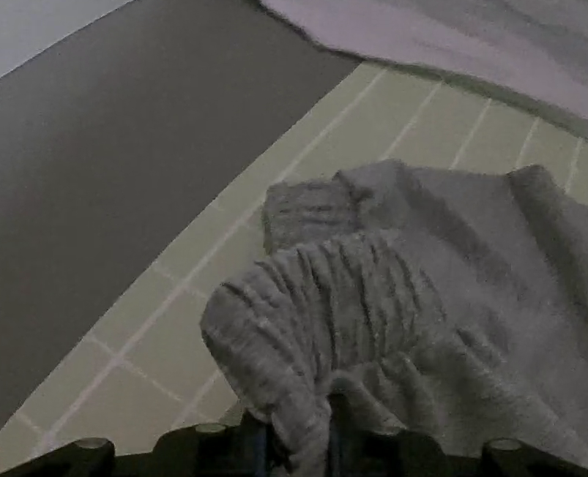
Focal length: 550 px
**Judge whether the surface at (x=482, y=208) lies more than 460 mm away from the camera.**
Nope.

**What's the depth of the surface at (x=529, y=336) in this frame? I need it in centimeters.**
25.4 cm.

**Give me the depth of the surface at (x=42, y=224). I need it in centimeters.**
25.4 cm.

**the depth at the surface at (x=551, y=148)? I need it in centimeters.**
36.0 cm.

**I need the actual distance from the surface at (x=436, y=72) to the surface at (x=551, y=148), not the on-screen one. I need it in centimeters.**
10.1 cm.

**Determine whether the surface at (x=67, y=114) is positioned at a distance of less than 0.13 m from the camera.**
Nope.

